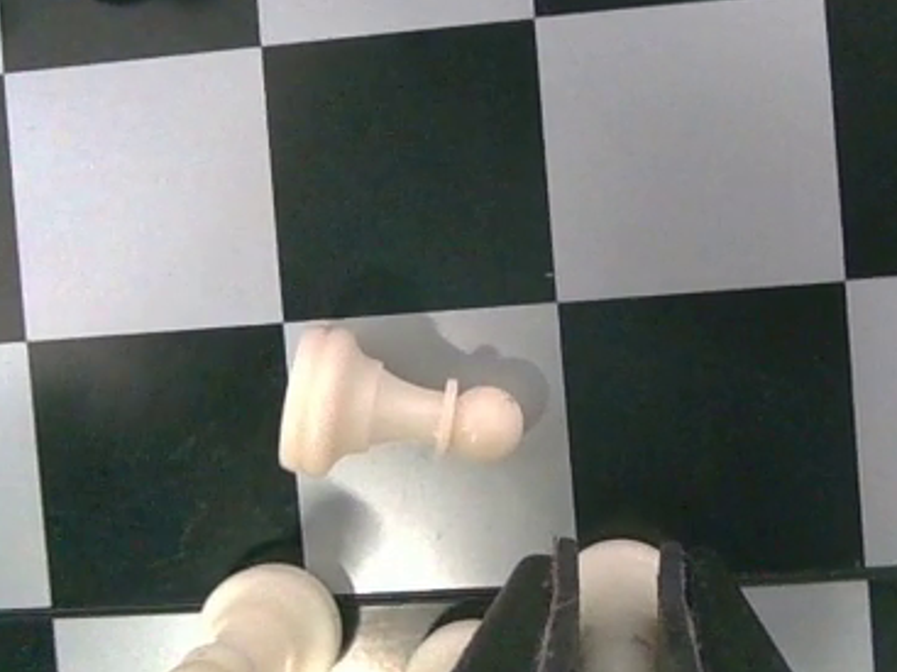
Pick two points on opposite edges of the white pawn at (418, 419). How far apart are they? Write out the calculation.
True span ≈ 2.4 cm
Edge pixels: (286, 393), (519, 440)
Span in the image = sqrt((519 - 286)^2 + (440 - 393)^2) = 238 px
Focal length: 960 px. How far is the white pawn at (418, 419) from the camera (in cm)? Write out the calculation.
Distance = focal length * true span / span in the image = 960 * 2.4 / 238 = 9.7 cm
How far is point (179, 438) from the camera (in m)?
0.110
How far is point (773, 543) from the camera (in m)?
0.105
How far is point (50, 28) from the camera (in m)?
0.110
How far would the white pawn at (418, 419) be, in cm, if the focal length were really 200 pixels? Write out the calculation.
Distance = focal length * true span / span in the image = 200 * 2.4 / 238 = 2.0 cm
